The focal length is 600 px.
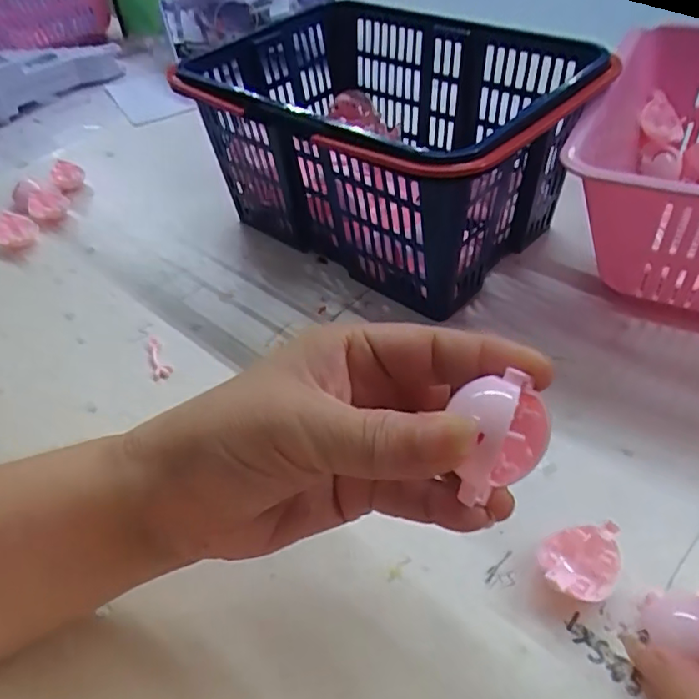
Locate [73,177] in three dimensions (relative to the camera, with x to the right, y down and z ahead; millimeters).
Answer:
(-235, -147, 508)

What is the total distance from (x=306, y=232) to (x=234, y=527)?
0.256 metres

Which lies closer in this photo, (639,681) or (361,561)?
(639,681)

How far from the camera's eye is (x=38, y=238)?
456 mm

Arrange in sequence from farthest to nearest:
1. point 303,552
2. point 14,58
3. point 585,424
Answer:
point 14,58 → point 585,424 → point 303,552

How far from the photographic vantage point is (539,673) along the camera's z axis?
219 millimetres

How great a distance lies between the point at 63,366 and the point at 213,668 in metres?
0.230

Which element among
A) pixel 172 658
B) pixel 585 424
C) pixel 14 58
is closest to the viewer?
pixel 172 658

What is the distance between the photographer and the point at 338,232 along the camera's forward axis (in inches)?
14.87

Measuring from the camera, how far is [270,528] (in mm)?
202

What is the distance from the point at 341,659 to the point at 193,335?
0.212 metres

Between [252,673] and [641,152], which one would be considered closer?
[252,673]

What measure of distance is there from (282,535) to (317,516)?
0.54 inches

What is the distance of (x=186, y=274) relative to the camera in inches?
15.89

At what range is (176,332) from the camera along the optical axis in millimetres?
370

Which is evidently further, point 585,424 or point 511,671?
point 585,424

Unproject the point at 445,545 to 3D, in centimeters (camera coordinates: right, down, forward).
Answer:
(4.1, 8.3, 25.4)

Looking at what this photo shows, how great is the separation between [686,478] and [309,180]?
25.6 centimetres

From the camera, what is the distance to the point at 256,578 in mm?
253

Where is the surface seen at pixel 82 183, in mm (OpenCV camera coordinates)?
(-225, -140, 501)

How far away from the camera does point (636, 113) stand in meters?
0.408

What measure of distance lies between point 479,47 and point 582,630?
1.099 ft

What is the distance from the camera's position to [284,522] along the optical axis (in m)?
0.204
